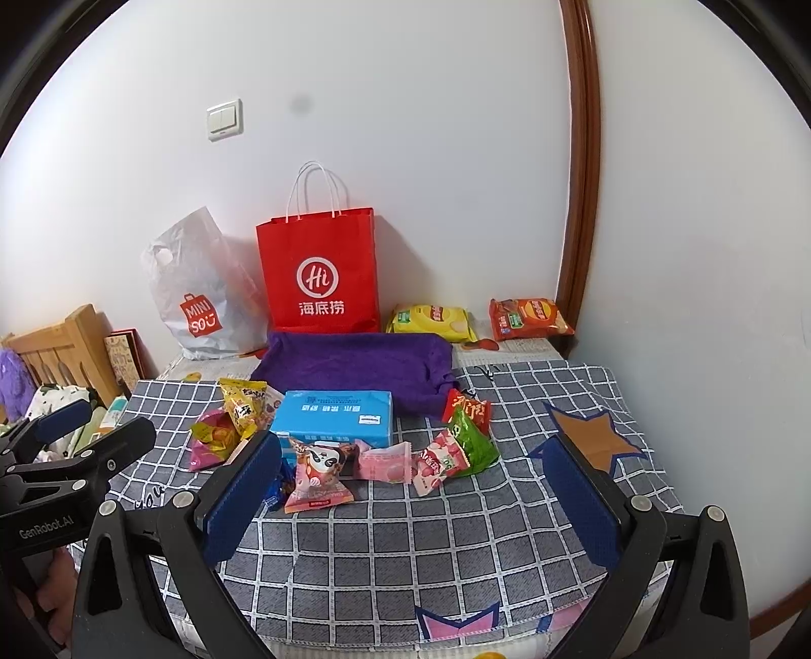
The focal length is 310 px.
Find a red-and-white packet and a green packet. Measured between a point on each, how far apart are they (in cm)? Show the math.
Red-and-white packet: at (443, 459), depth ≈ 35.0 cm
Green packet: at (480, 451), depth ≈ 35.7 cm
Offset across the image ≈ 4.5 cm
Depth offset = 35.7 - 35.0 = 0.7 cm
Total distance = sqrt(offset across the image^2 + depth offset^2) = sqrt(4.5^2 + 0.7^2) = 4.6 cm
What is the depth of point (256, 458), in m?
0.085
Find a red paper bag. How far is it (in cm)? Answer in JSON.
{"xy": [319, 266], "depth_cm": 56.8}
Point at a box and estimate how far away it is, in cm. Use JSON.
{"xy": [308, 417], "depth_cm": 37.6}
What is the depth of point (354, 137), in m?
0.524
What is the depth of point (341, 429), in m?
0.361
